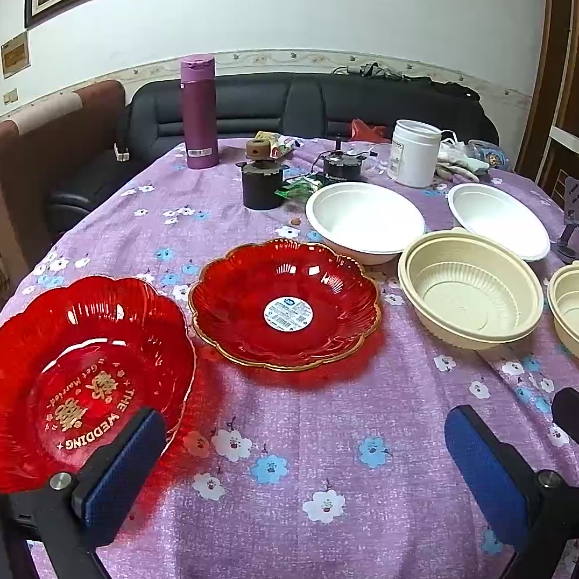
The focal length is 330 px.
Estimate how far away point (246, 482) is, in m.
0.191
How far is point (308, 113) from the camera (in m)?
1.324
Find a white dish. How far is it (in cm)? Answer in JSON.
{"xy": [492, 214], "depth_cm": 41.7}
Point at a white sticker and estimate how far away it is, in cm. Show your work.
Position in the image: (289, 314)
Endpoints: (264, 314), (312, 314)
Span in pixels = 312 - 264 = 48 px
Real span: about 4.4 cm
Depth = focal length * real span / span in pixels = 330 * 4.4 / 48 = 30.3 cm
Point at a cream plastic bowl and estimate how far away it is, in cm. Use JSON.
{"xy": [474, 295], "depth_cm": 32.8}
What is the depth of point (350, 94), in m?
1.301
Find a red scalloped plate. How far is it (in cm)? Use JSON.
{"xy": [98, 348], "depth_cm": 25.1}
